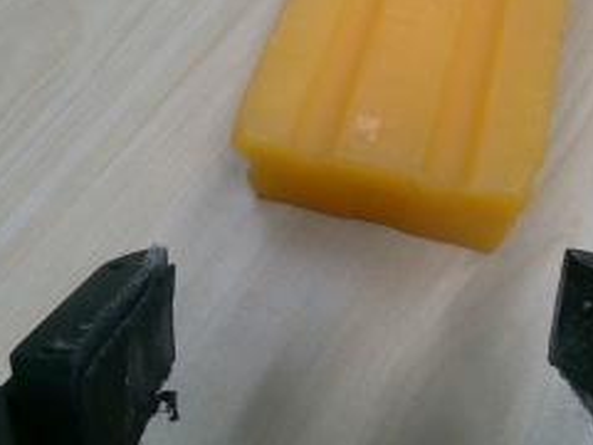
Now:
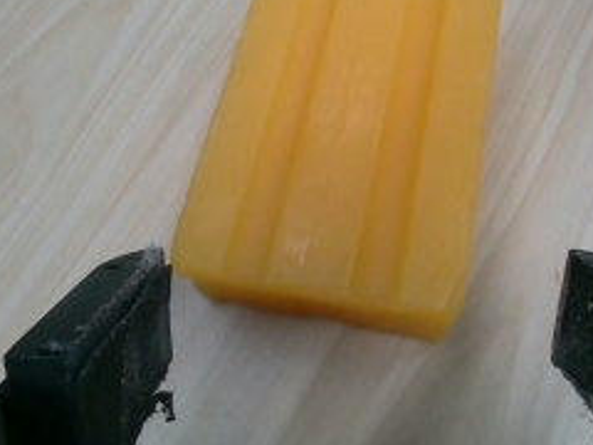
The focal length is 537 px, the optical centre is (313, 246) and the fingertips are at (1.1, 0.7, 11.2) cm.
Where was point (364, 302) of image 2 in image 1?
[435, 183]
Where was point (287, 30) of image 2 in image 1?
out of view
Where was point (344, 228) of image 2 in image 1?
[417, 112]
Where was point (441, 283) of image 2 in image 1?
[516, 169]
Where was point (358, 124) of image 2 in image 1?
[433, 19]
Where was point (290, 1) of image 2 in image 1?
out of view
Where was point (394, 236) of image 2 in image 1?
[468, 122]
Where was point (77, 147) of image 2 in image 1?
[127, 45]
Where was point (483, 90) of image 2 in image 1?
out of view
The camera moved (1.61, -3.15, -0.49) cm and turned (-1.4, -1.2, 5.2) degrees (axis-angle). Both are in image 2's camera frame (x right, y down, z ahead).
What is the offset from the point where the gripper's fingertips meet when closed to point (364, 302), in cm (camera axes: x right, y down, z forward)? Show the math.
Match in image 1: (435, 183)
Lens distortion: small
Without the rotation = (435, 183) rotated by (1.4, 1.2, -5.2) degrees = (440, 158)
Shift in y = 158 - 302 = -144 px
Pixels from centre = 158 - 246 = -88 px
Depth = (focal length * move down - pixels from centre * move ahead) / shift = (537 * (-3.15) - (-88) * (-0.49)) / (-144) = (-1691.55 - 43.12) / (-144) = -1734.67 / (-144) = 12.0 cm
Right of the camera = (x - centre x) * depth / focal length = (364 - 313) * 12.0 / 537 = 1.1 cm
Down from the camera = (y - centre y) * depth / focal length = (302 - 246) * 12.0 / 537 = 1.3 cm
From the fingertips = (right, down, depth) - fingertips = (1.1, 1.3, 12.0) - (1.1, 0.7, 11.2) = (0.0, 0.6, 0.8) cm
Is that point where the fingertips would close? maybe
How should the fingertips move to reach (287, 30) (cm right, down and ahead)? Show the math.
Match in image 1: out of view, so can't triangulate
Depth by eye ≈ 14.8 cm
Right of the camera = (x - centre x) * depth / focal length = (287 - 313) * 14.8 / 537 = -0.7 cm
Down from the camera = (y - centre y) * depth / focal length = (30 - 246) * 14.8 / 537 = -6.0 cm
From the fingertips = (right, down, depth) - fingertips = (-0.7, -6.0, 14.8) - (1.1, 0.7, 11.2) = (-1.8, -6.7, 3.6) cm
Is that point where the fingertips would close? no
